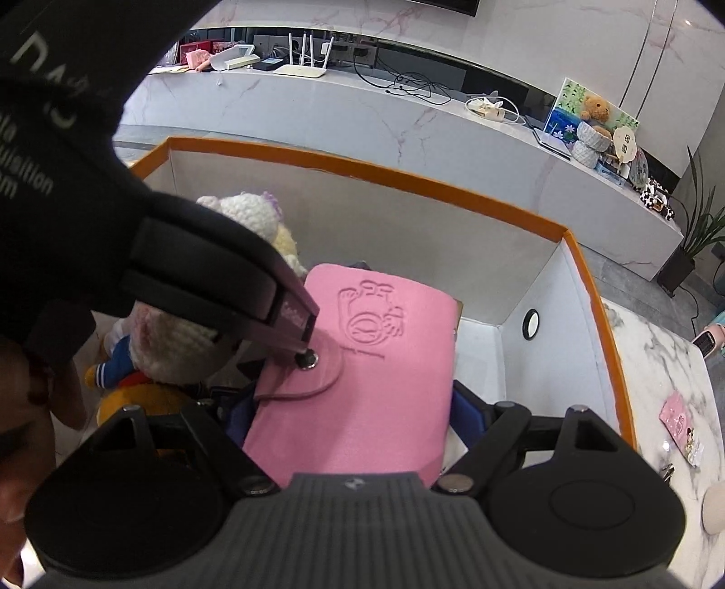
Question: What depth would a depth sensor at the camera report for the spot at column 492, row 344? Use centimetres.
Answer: 26.3 centimetres

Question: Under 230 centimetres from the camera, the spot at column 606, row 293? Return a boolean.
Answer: true

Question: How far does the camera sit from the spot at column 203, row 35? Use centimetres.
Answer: 114.9 centimetres

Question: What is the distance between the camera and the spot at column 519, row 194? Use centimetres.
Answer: 113.5 centimetres

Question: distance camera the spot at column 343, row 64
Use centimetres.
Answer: 112.9 centimetres

